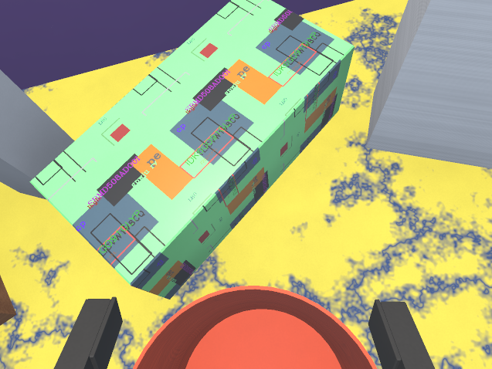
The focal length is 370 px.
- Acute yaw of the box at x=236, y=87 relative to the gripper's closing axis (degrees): 49
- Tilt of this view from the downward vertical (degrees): 23
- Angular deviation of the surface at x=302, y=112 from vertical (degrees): 0
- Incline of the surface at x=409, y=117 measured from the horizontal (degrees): 90
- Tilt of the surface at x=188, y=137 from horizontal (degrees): 0
